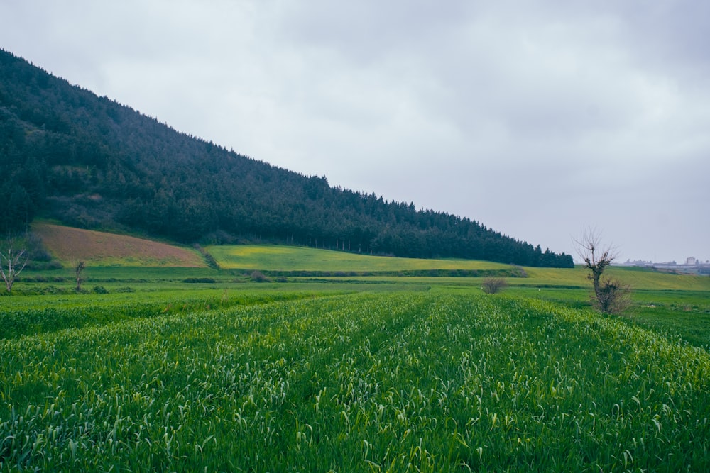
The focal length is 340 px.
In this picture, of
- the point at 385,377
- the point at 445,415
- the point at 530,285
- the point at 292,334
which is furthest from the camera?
the point at 530,285

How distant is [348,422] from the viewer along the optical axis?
4.07 metres

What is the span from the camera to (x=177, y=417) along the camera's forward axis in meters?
4.36

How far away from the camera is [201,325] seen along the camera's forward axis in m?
13.4

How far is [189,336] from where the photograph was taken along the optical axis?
1011cm

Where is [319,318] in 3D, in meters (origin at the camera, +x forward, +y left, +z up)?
(14.31, 1.47, -3.45)

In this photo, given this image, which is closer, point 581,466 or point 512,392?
point 581,466

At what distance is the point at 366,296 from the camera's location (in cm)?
3172

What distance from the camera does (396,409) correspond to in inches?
169

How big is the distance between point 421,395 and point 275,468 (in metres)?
2.33

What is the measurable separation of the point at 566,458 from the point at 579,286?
278ft

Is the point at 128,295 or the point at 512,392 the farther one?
the point at 128,295

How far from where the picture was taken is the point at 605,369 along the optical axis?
688 centimetres

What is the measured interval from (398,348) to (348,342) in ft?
5.07

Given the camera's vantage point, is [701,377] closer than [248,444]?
No

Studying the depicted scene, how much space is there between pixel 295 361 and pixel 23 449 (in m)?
4.59

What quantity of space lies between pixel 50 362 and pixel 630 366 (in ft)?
39.5

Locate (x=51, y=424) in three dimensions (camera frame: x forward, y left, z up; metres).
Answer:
(4.05, 3.60, -2.23)

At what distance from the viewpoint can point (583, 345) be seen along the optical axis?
377 inches

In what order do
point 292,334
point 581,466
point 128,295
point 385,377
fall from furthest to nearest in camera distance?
point 128,295
point 292,334
point 385,377
point 581,466

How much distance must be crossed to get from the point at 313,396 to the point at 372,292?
128 feet

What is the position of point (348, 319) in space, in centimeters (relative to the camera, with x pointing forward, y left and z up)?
(1430, 28, -348)

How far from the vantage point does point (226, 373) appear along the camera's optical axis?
6.16 meters
